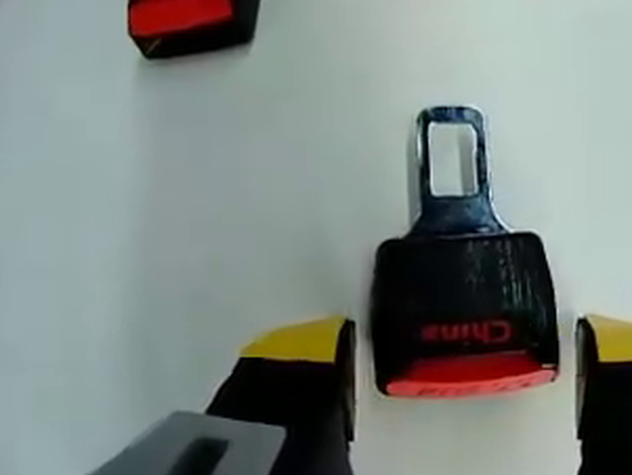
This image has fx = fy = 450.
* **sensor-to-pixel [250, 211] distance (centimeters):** 14.9
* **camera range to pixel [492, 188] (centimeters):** 13.4
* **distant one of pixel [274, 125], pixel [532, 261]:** pixel [274, 125]
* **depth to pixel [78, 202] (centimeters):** 16.5
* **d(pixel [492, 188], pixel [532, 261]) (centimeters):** 3.4
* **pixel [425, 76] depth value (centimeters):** 14.4
